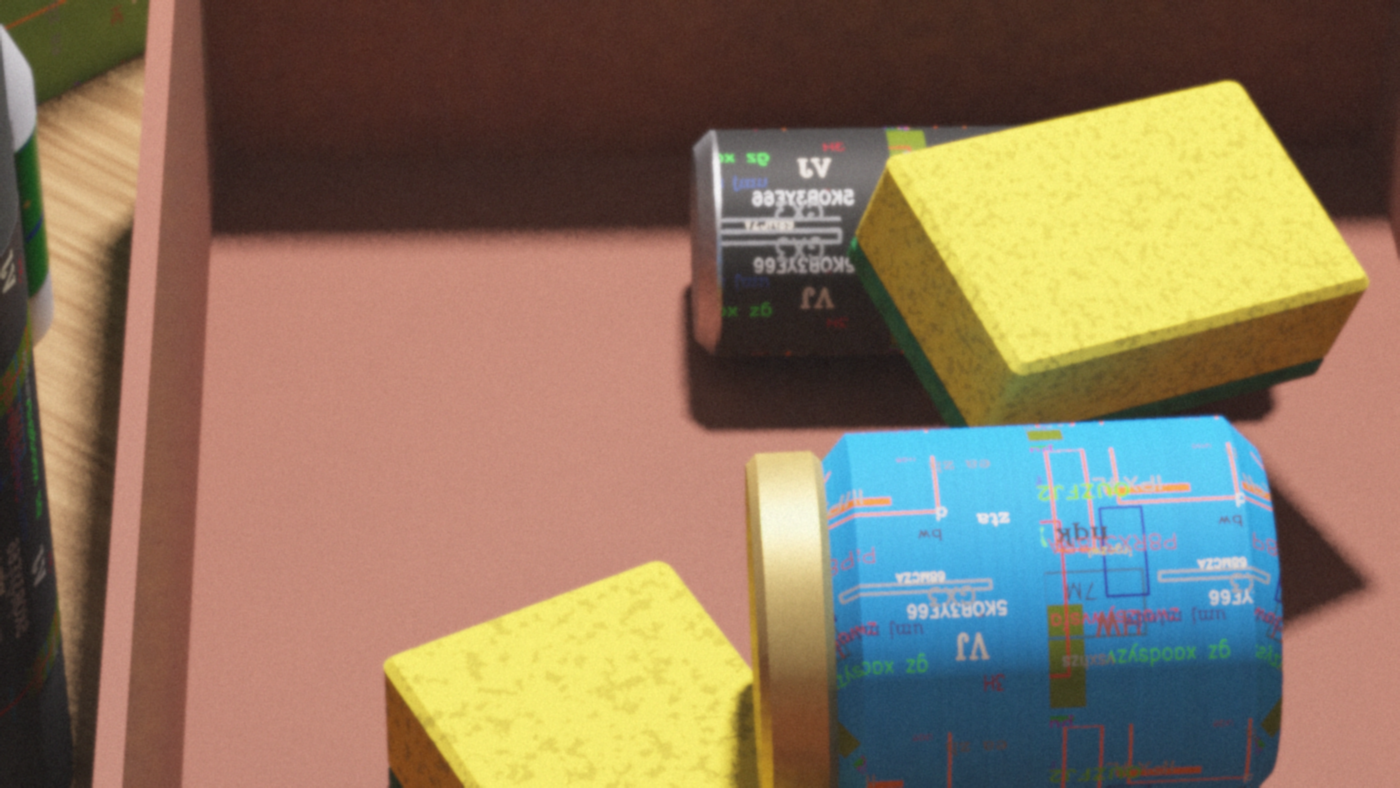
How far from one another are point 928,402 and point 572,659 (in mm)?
154

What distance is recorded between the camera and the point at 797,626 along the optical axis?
89.2 centimetres

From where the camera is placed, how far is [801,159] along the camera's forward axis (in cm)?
107.5

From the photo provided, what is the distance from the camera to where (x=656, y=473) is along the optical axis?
3.517ft

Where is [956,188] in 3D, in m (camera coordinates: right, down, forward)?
(0.056, -0.045, 1.005)

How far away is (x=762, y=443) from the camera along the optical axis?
42.53 inches

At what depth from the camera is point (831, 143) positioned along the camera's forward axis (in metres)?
1.08

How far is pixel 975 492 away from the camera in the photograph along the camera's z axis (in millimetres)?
900

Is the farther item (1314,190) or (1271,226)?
(1314,190)

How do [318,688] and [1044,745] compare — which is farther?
[318,688]

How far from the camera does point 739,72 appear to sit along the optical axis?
3.750 ft

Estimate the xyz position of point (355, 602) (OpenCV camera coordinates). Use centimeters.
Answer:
(-7.7, 4.7, 103.8)

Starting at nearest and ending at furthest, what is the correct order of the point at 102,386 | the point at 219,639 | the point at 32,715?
the point at 32,715, the point at 219,639, the point at 102,386

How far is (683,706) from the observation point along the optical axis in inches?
37.88

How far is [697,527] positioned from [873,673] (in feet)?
0.57

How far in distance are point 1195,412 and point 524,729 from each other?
0.21m

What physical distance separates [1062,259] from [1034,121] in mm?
161

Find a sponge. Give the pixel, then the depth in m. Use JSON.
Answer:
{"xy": [1106, 264], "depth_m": 1.003}
